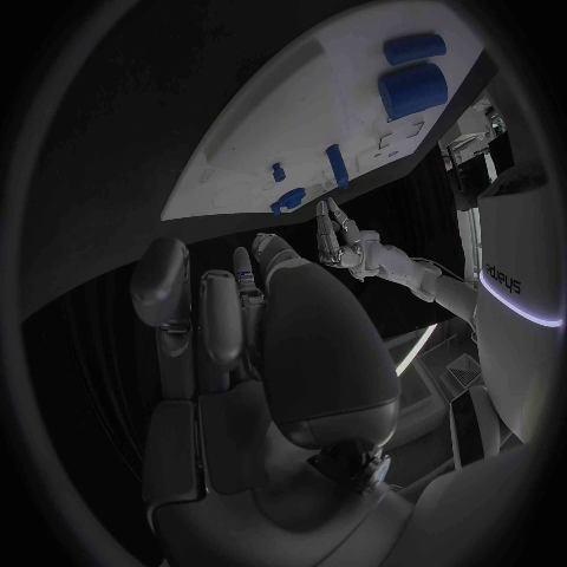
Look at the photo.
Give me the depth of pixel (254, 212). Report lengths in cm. 32.4 cm
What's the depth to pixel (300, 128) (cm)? 10.9 cm
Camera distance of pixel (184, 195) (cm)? 14.6 cm
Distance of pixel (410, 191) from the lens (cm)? 110.6 cm
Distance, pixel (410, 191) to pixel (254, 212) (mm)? 1582 mm
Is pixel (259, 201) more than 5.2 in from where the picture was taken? yes
